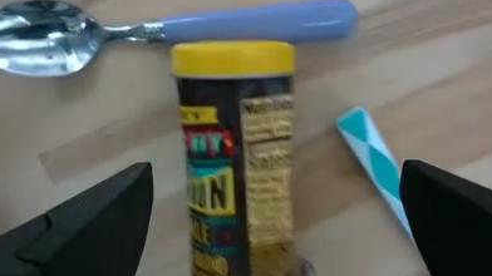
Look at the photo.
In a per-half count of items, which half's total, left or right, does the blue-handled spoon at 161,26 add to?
left
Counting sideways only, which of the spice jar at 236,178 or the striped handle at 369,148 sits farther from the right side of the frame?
the spice jar
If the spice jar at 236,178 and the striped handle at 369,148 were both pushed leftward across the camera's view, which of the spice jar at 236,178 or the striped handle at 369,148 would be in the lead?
the spice jar
